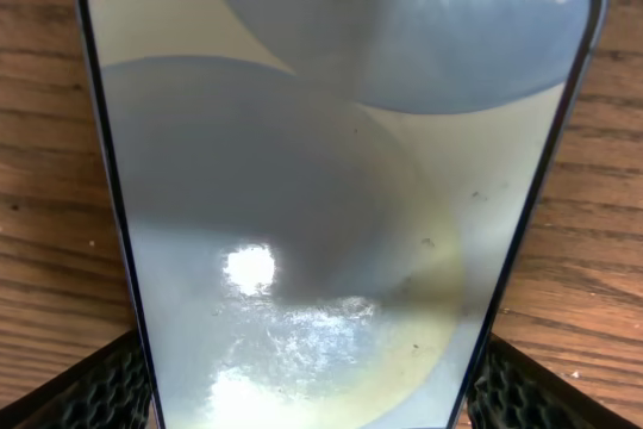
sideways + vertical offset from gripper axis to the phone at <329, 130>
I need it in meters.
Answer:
right: 0.006 m; up: 0.056 m
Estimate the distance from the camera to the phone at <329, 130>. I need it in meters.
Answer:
0.066 m
